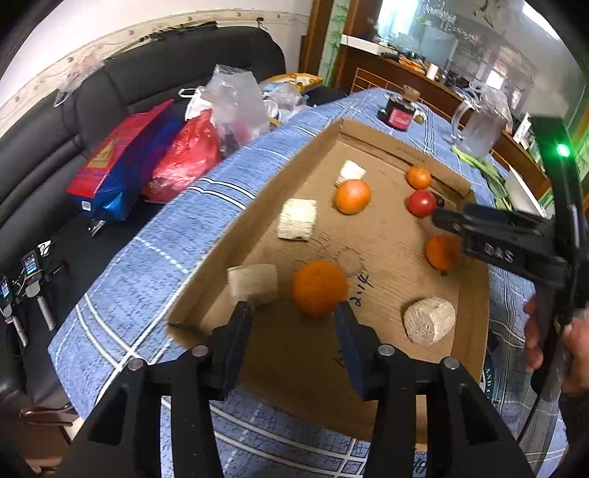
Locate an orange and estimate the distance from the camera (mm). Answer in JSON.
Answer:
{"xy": [319, 288], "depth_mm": 132}

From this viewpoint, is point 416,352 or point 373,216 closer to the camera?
point 416,352

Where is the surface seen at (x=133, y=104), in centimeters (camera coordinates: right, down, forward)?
(-59.2, -52.9, 55.0)

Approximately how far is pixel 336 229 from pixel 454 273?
0.445ft

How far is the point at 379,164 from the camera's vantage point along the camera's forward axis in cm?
26.5

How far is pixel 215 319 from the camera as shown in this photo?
14.0cm

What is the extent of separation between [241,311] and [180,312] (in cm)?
4.1

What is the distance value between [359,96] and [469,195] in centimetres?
33.8

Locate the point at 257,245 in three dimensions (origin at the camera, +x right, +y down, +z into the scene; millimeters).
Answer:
(-29, -2, 176)

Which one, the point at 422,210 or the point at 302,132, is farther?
the point at 302,132

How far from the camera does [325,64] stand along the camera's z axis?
42.71 inches

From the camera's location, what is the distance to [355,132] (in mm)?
263

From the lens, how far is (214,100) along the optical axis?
0.535m

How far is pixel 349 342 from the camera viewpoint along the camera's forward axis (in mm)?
85

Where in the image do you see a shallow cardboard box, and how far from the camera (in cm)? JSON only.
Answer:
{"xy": [320, 147], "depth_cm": 23.5}

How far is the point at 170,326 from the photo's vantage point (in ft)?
0.341

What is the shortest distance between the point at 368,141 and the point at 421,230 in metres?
0.137

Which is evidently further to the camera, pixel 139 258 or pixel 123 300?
pixel 139 258

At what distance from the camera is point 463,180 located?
0.228 metres
